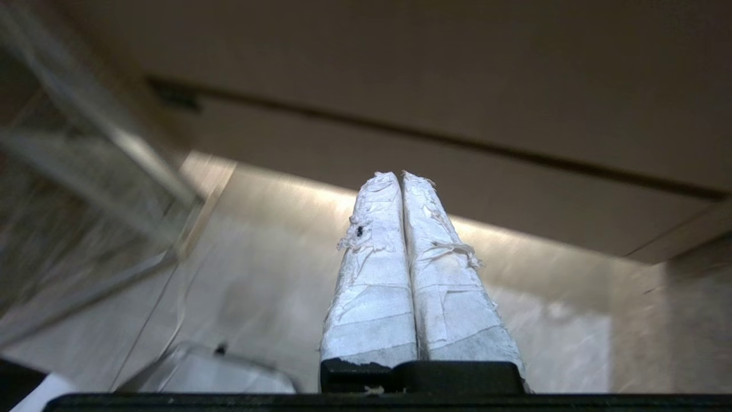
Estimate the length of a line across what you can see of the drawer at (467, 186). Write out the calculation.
True size: about 97.0 cm
Endpoints: (194, 129), (668, 229)
Size in pixels = sqrt((668 - 194)^2 + (229 - 129)^2) = 484 px
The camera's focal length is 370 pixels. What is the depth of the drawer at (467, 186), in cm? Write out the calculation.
Depth = focal length * true size / size in pixels = 370 * 97.0 / 484 = 74.2 cm
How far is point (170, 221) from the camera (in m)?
1.027
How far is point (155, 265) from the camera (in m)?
1.040
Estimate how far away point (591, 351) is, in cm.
87.4
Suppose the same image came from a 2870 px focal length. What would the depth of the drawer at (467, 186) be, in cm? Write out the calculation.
Depth = focal length * true size / size in pixels = 2870 * 97.0 / 484 = 575.2 cm
